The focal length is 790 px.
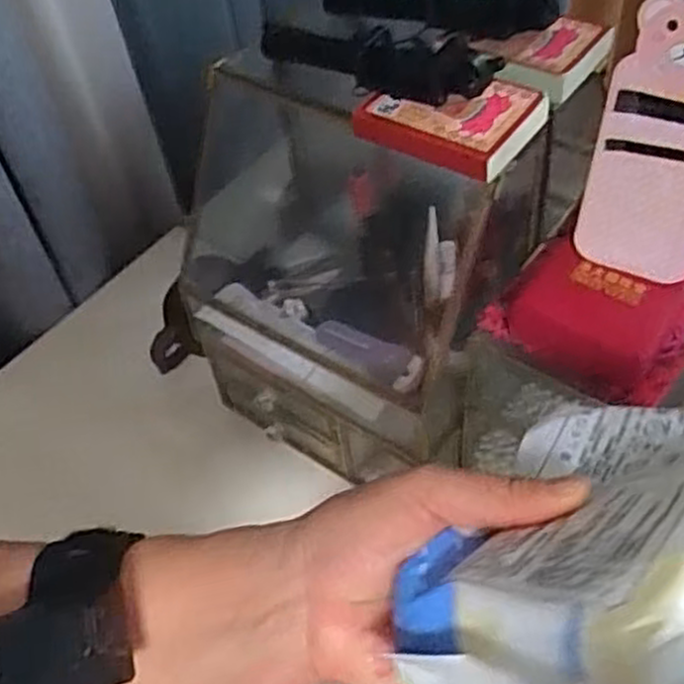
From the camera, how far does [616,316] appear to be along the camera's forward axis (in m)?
0.495

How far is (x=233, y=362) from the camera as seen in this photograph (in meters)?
0.695

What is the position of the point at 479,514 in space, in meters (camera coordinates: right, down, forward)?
(0.051, 0.063, 0.293)

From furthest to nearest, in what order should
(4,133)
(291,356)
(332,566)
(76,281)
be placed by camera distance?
(76,281) → (4,133) → (291,356) → (332,566)

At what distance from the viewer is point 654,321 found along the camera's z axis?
0.494 metres

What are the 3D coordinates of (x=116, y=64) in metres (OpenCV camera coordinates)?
(-0.287, -0.352, 1.005)

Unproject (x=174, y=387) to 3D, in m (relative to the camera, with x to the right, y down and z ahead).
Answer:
(-0.172, 0.047, 0.823)

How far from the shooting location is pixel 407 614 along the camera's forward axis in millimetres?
271

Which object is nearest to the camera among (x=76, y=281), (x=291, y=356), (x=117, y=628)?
(x=117, y=628)

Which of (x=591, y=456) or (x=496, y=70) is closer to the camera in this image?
(x=591, y=456)

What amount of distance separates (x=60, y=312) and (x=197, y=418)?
0.205 meters

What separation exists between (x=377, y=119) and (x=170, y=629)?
329mm

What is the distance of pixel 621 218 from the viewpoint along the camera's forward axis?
1.609 ft

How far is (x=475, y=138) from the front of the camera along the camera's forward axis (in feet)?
1.542

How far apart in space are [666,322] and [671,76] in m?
0.151

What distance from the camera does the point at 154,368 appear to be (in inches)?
32.30

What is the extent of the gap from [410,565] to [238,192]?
2.576 feet

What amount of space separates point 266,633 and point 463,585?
3.15 inches

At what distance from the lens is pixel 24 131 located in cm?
72.9

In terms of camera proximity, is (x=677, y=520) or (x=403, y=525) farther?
(x=403, y=525)

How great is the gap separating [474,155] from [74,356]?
1.726ft

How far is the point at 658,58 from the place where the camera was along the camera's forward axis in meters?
0.429

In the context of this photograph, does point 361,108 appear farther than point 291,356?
No
